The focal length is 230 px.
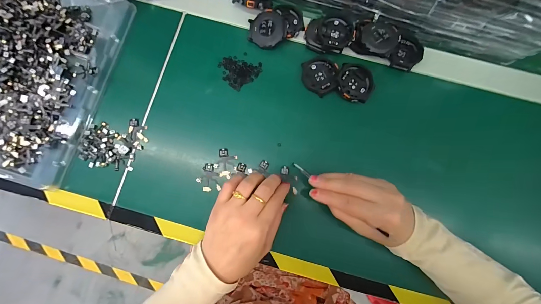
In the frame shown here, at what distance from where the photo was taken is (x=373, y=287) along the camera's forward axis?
0.945ft

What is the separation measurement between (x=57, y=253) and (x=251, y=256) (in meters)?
1.231

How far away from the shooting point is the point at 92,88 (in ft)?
0.975

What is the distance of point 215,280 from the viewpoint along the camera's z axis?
0.234m

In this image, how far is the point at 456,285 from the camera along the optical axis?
243 mm

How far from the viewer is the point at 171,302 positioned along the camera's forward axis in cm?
24.5

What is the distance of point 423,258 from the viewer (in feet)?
0.810

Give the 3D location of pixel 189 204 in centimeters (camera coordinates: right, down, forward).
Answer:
(-10.3, 6.7, 28.8)

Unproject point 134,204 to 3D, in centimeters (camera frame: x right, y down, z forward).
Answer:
(-17.2, 6.7, 28.9)

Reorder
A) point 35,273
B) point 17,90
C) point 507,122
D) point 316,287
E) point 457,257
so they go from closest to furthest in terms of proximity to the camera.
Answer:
point 457,257, point 17,90, point 316,287, point 507,122, point 35,273

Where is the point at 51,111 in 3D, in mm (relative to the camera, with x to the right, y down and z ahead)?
(-278, -51, 289)

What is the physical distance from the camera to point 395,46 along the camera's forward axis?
0.299 m

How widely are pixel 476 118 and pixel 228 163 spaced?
2.520 ft

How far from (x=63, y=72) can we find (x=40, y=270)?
1163mm

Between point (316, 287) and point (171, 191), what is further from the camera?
point (316, 287)

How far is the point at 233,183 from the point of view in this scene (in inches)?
10.24

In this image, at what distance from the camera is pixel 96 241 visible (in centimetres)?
100.0

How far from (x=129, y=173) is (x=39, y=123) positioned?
125 mm

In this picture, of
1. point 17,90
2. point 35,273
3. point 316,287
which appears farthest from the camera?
point 35,273

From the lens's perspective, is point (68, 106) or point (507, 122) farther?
point (507, 122)

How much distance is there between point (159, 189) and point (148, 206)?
0.024 metres

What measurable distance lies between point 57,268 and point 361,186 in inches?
52.20
